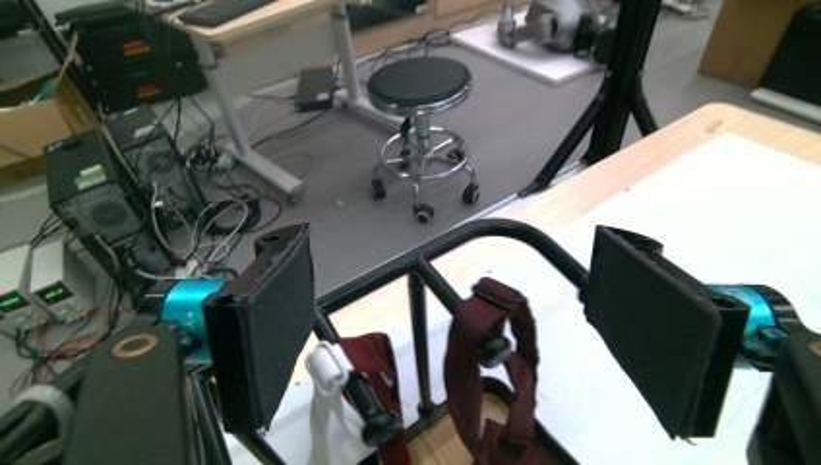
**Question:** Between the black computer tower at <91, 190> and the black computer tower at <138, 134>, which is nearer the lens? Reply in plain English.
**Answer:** It looks like the black computer tower at <91, 190> is nearer.

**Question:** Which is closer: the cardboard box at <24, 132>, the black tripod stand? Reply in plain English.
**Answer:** The black tripod stand is nearer.

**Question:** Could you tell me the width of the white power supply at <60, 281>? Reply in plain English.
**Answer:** That'd be about 0.168 meters.

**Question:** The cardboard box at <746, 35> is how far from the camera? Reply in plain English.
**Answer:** Around 1.797 meters.

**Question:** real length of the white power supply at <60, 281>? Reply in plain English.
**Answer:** It comes to about 0.239 meters.

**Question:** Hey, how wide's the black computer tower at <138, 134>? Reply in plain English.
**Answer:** It's about 0.144 meters across.

